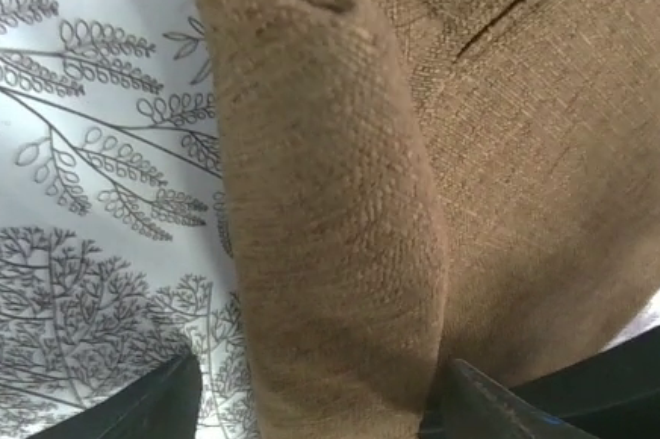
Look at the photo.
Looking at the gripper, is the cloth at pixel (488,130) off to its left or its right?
Right.
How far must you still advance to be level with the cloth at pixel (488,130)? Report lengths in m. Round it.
0.04 metres.
